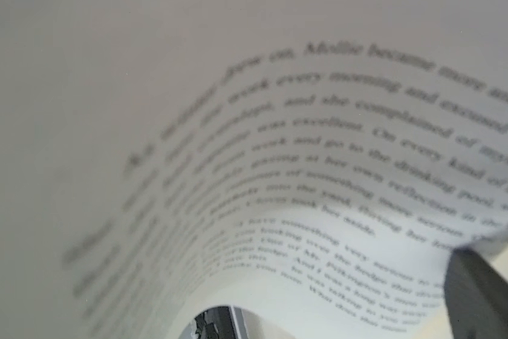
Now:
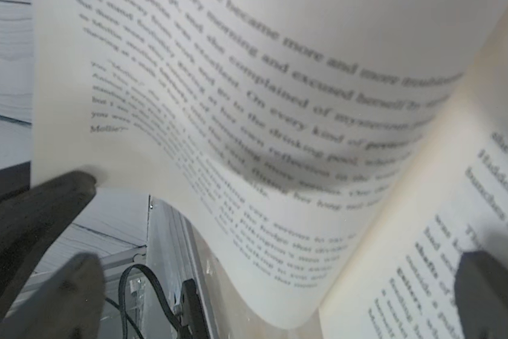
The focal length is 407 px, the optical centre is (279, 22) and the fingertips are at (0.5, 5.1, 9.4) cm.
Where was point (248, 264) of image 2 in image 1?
[327, 308]
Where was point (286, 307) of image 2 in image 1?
out of view
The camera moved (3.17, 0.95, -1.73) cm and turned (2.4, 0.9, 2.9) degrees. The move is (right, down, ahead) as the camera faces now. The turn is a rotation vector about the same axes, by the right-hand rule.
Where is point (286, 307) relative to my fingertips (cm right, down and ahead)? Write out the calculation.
In image 1: out of view, so can't triangulate
Depth ≈ 14.4 cm
Right of the camera ≈ 0.3 cm
Down from the camera ≈ 9.3 cm
From the fingertips = (right, down, depth) - fingertips = (0.3, 9.3, 14.4) - (0.5, 5.1, 9.4) = (-0.2, 4.2, 5.0) cm
Between the fingers? no
